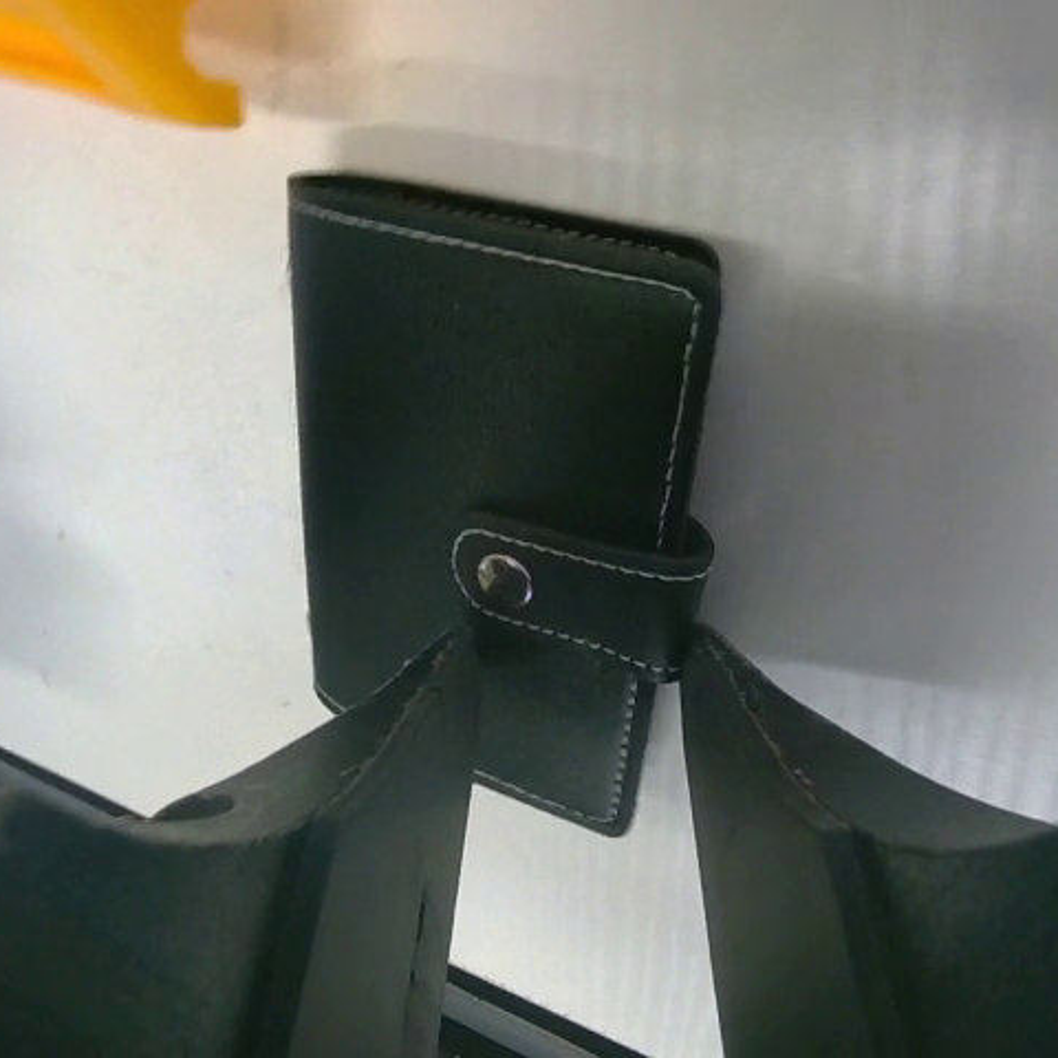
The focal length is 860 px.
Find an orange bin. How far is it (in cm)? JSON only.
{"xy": [113, 54], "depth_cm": 11.0}
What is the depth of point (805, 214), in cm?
11.6
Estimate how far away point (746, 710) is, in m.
0.102
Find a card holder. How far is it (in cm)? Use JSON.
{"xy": [505, 358], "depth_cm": 12.5}
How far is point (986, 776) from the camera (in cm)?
13.4
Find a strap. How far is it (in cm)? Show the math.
Position in the image: (622, 605)
Edges: (458, 538), (697, 608)
Span in pixels = √((697 − 458)² + (608 − 538)²) = 249 px
True span ≈ 4.0 cm
Distance from the camera = focal length × true span / span in pixels = 860 × 4.0 / 249 = 13.8 cm
